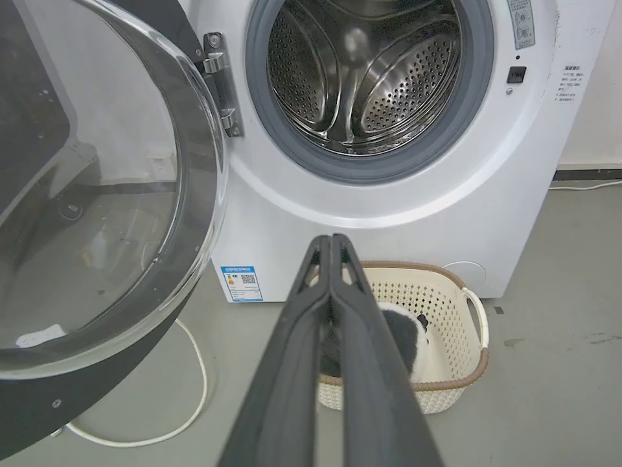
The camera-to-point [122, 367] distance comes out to 369 millimetres.
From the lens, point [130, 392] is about 628 millimetres away.
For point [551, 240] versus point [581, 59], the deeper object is point [551, 240].
